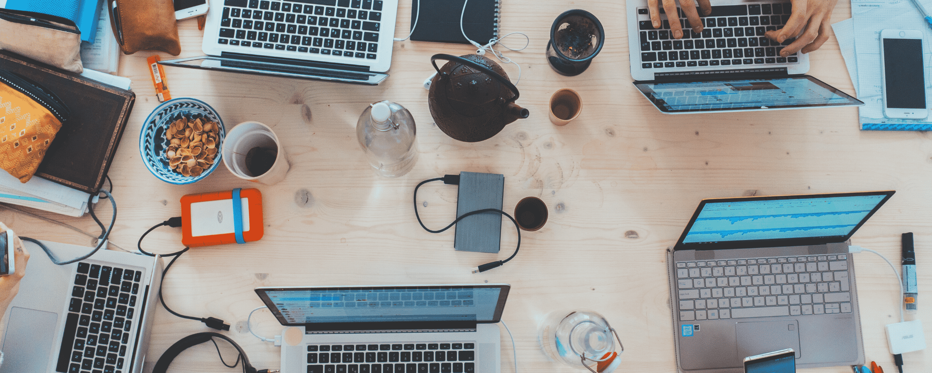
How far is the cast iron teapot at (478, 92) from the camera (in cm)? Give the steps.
Opposite edges: (430, 111), (529, 111)
Actual size parallel to the image plane ≈ 16.3 cm
Size in the image = 529 − 430 = 99 px
Focal length ≈ 450 px
Distance = focal length × actual size ÷ size in the image = 450 × 16.3 ÷ 99 = 74.1 cm
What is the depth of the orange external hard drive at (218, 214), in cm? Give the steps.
Opposite edges: (181, 221), (262, 214)
Actual size parallel to the image plane ≈ 16.9 cm
Size in the image = √((262 − 181)² + (221 − 214)²) = 81 px
Distance = focal length × actual size ÷ size in the image = 450 × 16.9 ÷ 81 = 93.9 cm
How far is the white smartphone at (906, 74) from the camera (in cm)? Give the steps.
Opposite edges: (901, 30), (905, 119)
Actual size parallel to the image plane ≈ 19.9 cm
Size in the image = √((905 − 901)² + (119 − 30)²) = 89 px
Distance = focal length × actual size ÷ size in the image = 450 × 19.9 ÷ 89 = 100.6 cm
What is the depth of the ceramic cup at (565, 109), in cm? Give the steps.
Opposite edges: (564, 88), (564, 125)
Actual size parallel to the image plane ≈ 7.8 cm
Size in the image = 125 − 88 = 37 px
Distance = focal length × actual size ÷ size in the image = 450 × 7.8 ÷ 37 = 94.9 cm
